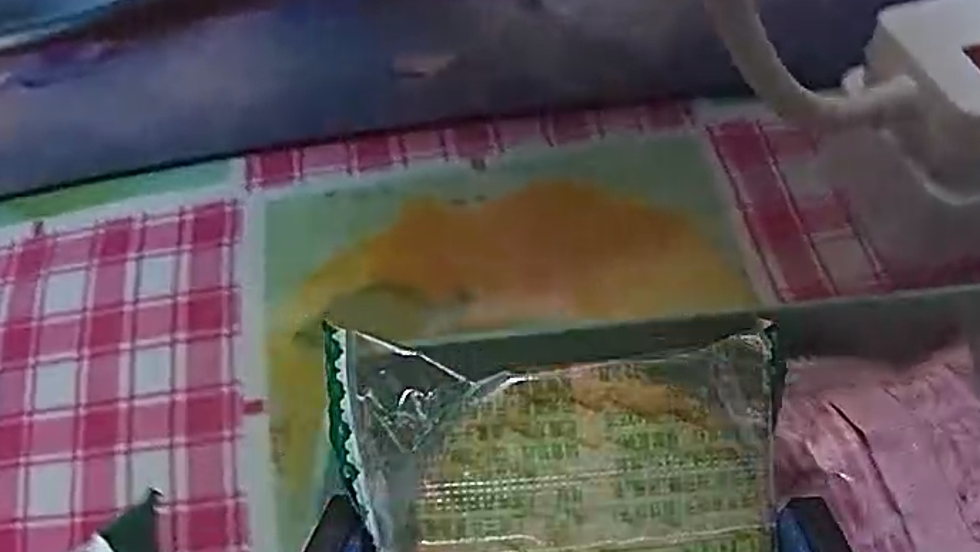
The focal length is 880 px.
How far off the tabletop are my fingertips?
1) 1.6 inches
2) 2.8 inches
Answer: 1
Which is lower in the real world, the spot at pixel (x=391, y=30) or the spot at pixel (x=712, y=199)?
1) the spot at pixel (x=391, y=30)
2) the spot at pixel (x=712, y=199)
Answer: 2
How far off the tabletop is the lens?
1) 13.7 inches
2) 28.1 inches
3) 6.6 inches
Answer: 3
